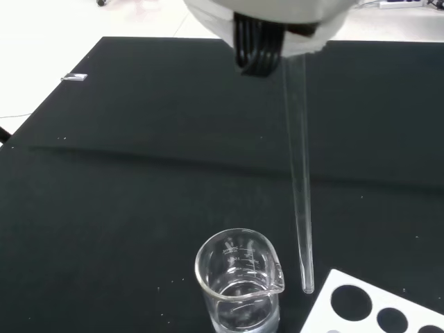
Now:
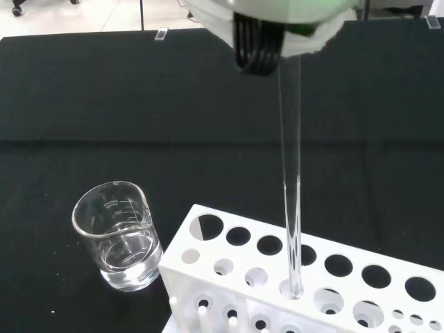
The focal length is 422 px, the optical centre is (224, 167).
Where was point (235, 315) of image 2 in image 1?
out of view
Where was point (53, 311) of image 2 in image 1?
out of view
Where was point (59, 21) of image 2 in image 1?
[140, 13]
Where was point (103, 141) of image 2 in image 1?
[206, 163]
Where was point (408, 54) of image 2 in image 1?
out of view
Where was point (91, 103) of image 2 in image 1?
[194, 119]
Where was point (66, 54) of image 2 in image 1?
[167, 61]
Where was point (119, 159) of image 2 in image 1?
[224, 185]
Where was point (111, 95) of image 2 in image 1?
[214, 111]
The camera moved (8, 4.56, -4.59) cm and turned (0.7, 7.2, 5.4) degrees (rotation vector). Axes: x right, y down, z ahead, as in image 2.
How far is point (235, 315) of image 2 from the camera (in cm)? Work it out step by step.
In image 1: out of view, so can't triangulate
Depth by eye ≈ 41.1 cm
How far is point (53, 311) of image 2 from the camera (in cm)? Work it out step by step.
In image 1: out of view, so can't triangulate
Depth by eye ≈ 43.5 cm
